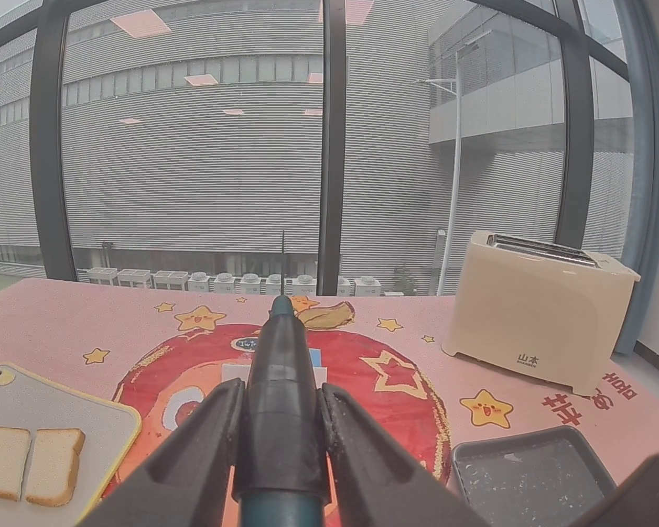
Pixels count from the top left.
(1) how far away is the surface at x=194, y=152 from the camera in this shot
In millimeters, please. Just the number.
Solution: 1086
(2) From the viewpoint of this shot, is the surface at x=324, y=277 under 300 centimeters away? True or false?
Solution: true
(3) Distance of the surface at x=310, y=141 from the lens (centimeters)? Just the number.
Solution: 112.2
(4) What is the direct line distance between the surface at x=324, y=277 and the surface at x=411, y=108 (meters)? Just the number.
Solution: 0.836
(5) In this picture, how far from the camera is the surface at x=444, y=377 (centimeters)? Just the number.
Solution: 32.7
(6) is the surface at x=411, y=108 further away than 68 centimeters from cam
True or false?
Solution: true
